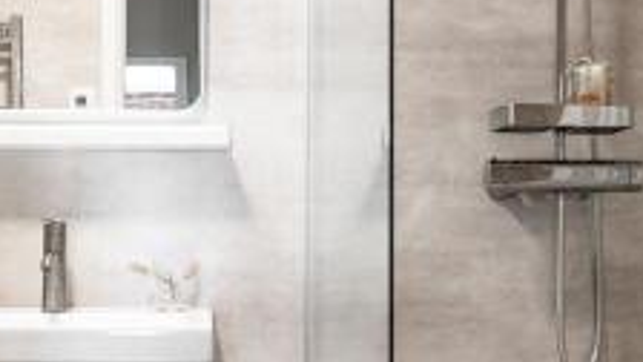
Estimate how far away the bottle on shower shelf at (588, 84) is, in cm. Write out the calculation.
Opposite edges: (590, 56), (590, 106)
True size ~ 9.1 cm
Size in pixels = 106 - 56 = 50 px
Focal length ~ 1010 px
Depth = focal length * true size / size in pixels = 1010 * 9.1 / 50 = 183.8 cm
